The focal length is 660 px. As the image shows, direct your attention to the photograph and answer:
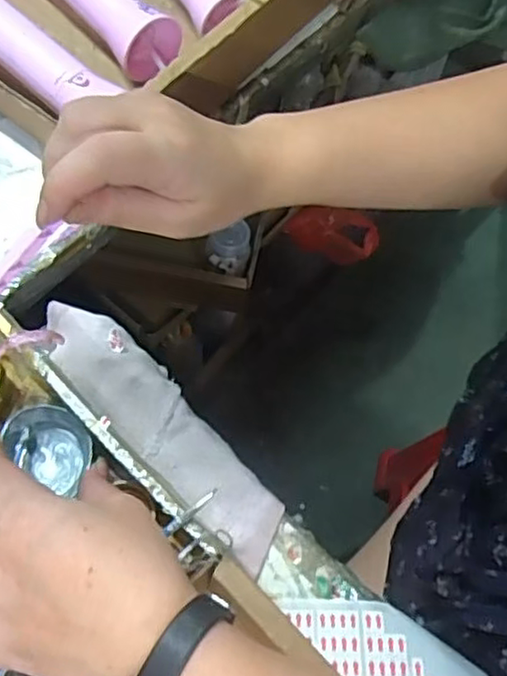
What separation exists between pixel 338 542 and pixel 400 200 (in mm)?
757

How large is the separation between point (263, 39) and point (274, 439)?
0.745m

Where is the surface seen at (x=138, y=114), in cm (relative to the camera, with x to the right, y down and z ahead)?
(-5.1, -9.9, 28.6)

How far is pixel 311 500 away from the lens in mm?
1059

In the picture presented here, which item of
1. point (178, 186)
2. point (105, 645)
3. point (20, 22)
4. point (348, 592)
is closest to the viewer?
point (105, 645)

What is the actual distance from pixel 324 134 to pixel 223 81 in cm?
13.9

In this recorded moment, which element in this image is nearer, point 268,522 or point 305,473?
point 268,522

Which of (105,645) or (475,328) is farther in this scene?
(475,328)

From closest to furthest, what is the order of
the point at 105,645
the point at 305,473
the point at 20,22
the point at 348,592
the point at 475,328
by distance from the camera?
the point at 105,645, the point at 348,592, the point at 20,22, the point at 305,473, the point at 475,328

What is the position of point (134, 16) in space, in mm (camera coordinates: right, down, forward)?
(-82, -222, 440)

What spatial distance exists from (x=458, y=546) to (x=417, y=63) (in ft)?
2.608

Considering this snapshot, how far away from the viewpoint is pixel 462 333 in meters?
1.196

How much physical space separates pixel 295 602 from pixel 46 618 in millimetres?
135

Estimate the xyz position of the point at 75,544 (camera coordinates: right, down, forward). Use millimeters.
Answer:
(-70, 80, 262)

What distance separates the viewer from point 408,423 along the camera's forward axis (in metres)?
1.134

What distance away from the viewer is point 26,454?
35.6 cm

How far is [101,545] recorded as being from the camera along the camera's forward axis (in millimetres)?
262

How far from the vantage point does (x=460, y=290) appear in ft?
3.931

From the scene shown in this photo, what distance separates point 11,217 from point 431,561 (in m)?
0.371

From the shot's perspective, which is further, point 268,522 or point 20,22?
point 20,22

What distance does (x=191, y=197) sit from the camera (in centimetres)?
30.2

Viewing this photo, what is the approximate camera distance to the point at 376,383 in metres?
1.163

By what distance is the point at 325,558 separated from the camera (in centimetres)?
35.4
